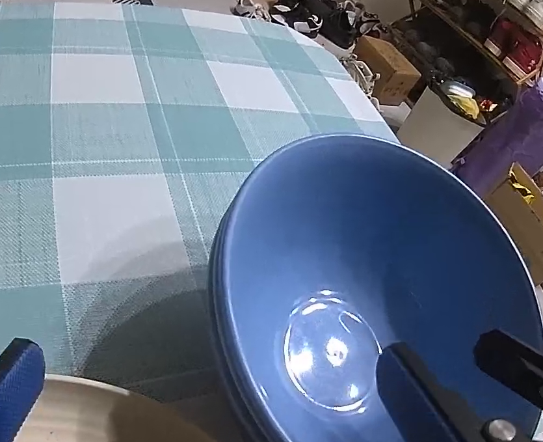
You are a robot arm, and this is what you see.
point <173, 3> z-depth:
1584mm.
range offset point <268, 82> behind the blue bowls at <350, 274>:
217mm.
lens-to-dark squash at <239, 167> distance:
Not visible.
